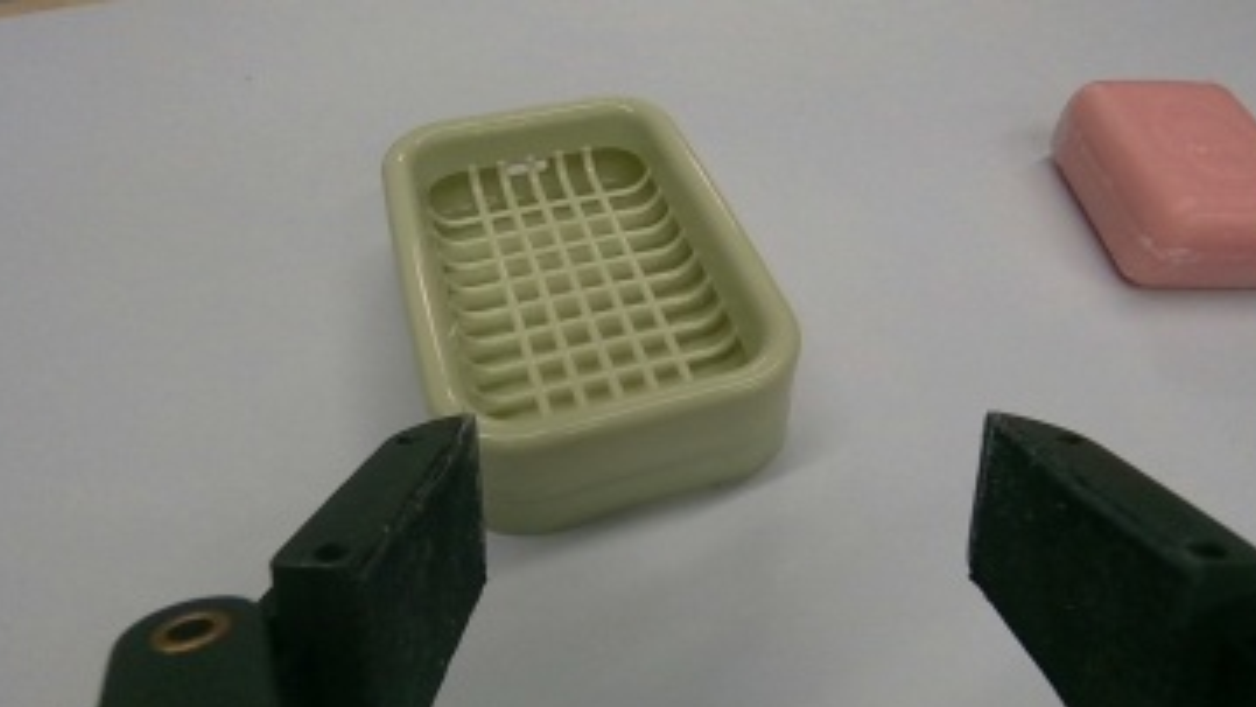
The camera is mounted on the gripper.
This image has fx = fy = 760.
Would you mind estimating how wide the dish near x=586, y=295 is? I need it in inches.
3.3 inches
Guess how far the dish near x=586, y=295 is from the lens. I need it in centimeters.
19.7 centimeters
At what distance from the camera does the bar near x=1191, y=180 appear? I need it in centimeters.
21.7 centimeters
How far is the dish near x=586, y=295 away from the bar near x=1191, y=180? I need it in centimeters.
17.8 centimeters
